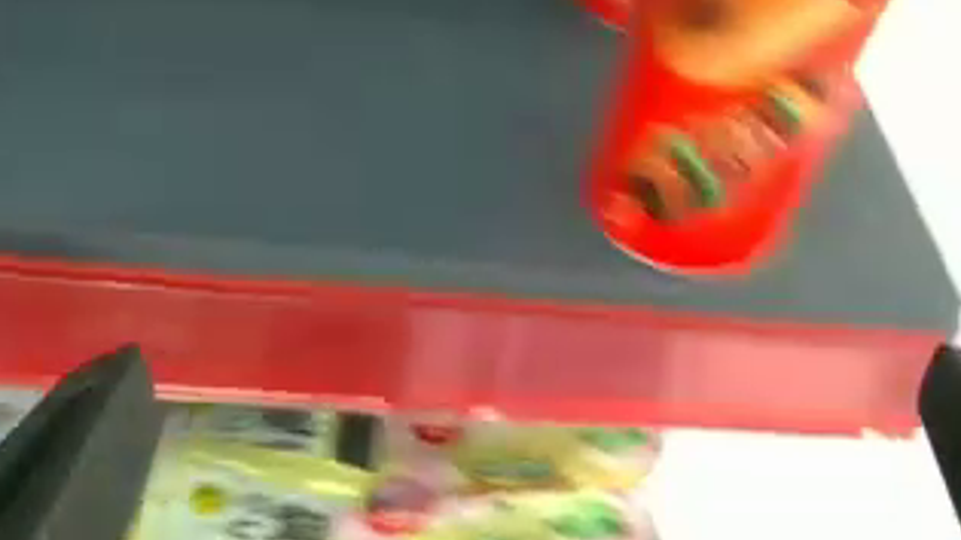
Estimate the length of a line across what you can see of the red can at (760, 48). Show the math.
True span: about 6.1 cm
Edge pixels: (637, 0), (856, 86)
Apparent span = sqrt((856 - 637)^2 + (86 - 0)^2) = 235 px
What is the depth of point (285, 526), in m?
0.70
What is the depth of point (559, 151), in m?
0.34
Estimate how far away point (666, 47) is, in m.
0.26
